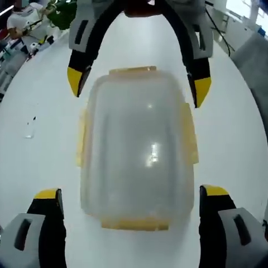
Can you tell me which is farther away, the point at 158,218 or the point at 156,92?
point at 156,92
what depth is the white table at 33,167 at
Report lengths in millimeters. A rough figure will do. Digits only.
192
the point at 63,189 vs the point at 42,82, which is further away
point at 42,82
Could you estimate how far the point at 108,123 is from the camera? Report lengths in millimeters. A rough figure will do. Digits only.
197
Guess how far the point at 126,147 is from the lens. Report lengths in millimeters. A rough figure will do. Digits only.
180
